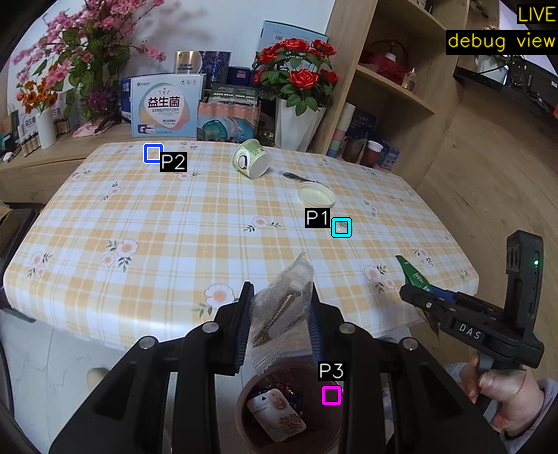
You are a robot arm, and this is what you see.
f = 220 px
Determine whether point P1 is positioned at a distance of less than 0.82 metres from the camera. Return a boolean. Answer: true
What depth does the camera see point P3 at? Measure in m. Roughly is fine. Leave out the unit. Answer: 0.41
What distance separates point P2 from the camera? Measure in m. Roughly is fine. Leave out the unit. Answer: 0.49
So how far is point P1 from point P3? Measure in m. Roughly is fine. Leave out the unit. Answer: 0.42
